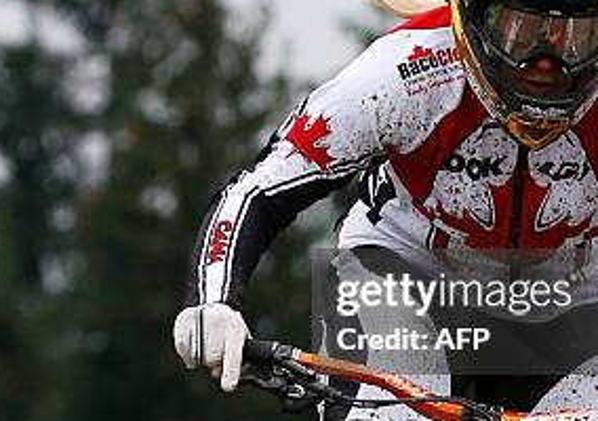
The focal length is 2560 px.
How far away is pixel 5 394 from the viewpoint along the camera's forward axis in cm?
4200

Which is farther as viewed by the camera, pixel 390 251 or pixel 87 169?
pixel 87 169

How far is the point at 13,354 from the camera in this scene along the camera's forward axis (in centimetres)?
4321

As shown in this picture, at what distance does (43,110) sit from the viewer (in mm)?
59554

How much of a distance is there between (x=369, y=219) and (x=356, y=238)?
0.26ft

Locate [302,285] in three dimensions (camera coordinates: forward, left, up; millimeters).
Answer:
(36528, -44, -1066)

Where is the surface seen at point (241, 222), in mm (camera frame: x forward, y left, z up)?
(6489, 147, -29)

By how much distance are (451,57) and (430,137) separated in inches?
8.9

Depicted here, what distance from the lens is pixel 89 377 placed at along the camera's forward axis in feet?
127

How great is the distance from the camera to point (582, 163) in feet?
22.1

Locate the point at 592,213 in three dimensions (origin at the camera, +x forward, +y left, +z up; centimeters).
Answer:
(686, -78, -1)

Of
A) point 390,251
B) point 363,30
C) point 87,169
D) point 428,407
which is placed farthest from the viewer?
point 87,169

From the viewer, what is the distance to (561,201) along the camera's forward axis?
6.79m

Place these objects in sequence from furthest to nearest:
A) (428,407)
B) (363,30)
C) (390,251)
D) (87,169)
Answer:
(87,169) → (363,30) → (390,251) → (428,407)

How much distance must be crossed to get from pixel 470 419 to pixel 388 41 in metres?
1.36

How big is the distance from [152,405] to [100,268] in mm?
2300

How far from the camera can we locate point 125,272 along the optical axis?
38.7 metres

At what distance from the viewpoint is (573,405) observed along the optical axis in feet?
21.8

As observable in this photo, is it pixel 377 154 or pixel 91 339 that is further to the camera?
pixel 91 339

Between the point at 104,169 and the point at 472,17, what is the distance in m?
35.0

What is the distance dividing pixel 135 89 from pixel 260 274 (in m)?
6.54

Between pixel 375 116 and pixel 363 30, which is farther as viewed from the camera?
pixel 363 30

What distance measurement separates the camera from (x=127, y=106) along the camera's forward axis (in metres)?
39.9
